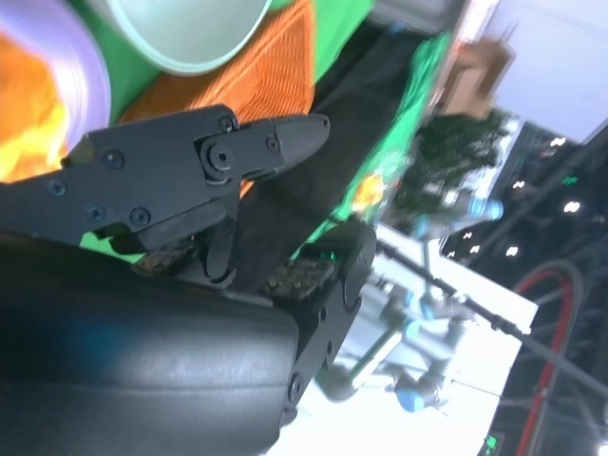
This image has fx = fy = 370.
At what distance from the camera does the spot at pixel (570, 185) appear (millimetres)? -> Somewhere near 4735 mm.
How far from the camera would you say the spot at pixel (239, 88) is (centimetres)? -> It's 50.0 cm away.
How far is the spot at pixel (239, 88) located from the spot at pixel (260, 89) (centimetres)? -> I'd say 5.2 cm.
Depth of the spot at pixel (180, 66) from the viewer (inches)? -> That's 11.4 in.
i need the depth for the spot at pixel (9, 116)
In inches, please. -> 9.7 in from the camera.
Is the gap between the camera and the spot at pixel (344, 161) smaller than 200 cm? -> yes
